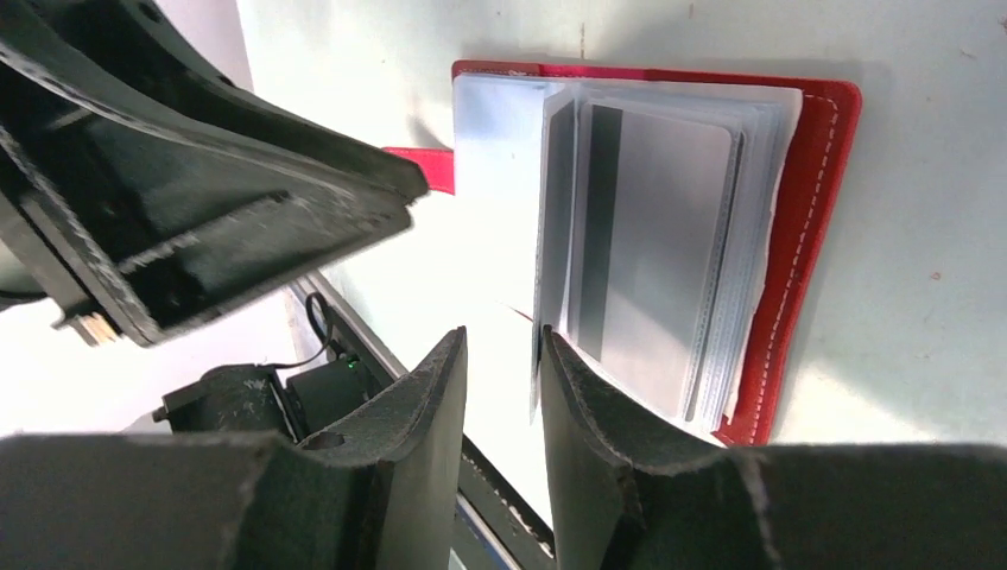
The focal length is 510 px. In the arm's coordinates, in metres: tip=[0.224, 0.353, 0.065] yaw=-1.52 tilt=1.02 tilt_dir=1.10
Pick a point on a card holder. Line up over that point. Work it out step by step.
Card holder: pixel (830, 112)
Where the gripper would land: (602, 305)
Offset right in the picture ≈ 0.052 m
Offset up in the picture ≈ 0.067 m
Picture right, in the arm's axes = (cos(yaw), sin(yaw)) = (cos(-1.52), sin(-1.52)) = (0.051, -0.999)
Picture up, in the arm's axes = (-sin(yaw), cos(yaw)) = (0.999, 0.051)
Move = offset right * picture right + offset up * picture up = 0.052 * (0.051, -0.999) + 0.067 * (0.999, 0.051) = (0.070, -0.049) m
Goal = tip + move = (0.224, 0.353) + (0.070, -0.049) = (0.294, 0.304) m
Distance to move = sqrt(0.070^2 + (-0.049)^2) = 0.085 m
Already lined up (within 0.02 m)? 0.085 >= 0.02, so no
